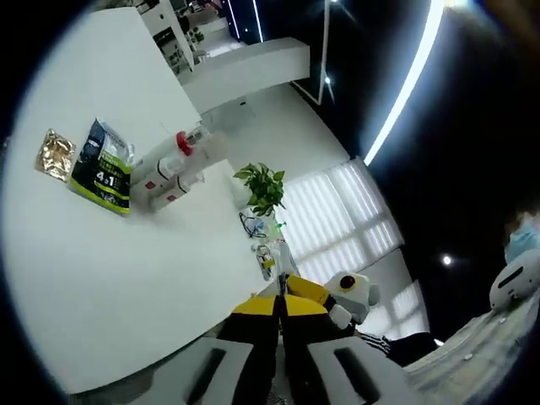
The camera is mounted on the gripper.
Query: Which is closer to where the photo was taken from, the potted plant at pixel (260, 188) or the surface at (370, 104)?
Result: The potted plant at pixel (260, 188) is closest.
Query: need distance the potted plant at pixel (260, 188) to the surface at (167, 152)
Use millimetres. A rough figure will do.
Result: I get 906 mm.
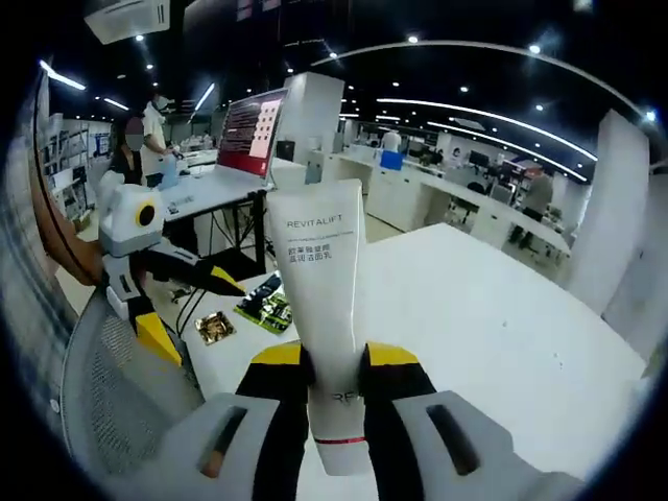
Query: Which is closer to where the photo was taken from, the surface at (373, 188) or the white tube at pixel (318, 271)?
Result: The white tube at pixel (318, 271) is closest.
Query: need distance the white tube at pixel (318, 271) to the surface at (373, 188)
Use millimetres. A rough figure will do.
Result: I get 3120 mm.
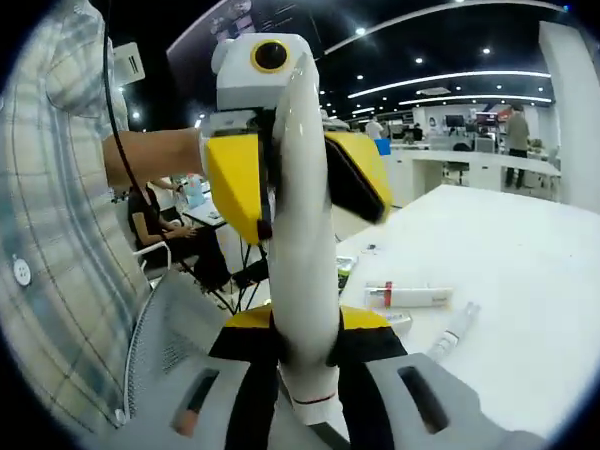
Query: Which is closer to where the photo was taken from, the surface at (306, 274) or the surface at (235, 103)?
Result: The surface at (306, 274) is closest.
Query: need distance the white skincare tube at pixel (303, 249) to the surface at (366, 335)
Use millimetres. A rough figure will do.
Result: I get 44 mm.
